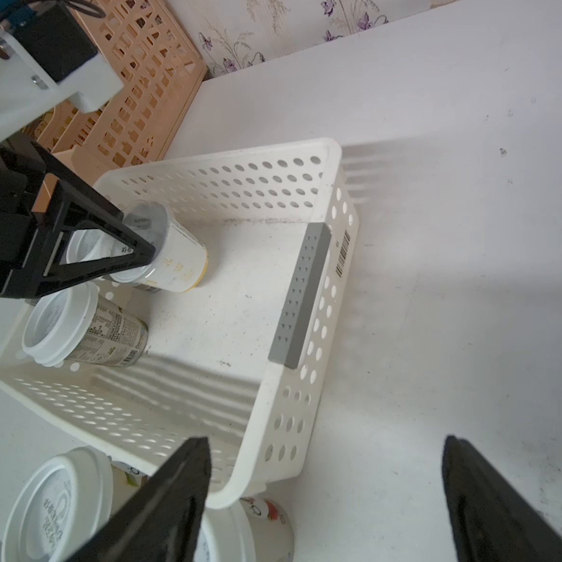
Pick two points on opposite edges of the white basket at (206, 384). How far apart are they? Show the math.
Physical size ≈ 21.8 cm
Edges: (125, 462), (283, 145)
Size in the image = √((283 - 125)² + (462 - 145)²) = 354 px
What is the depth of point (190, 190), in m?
0.337
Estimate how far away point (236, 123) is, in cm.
45.1
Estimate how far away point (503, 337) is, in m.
0.205
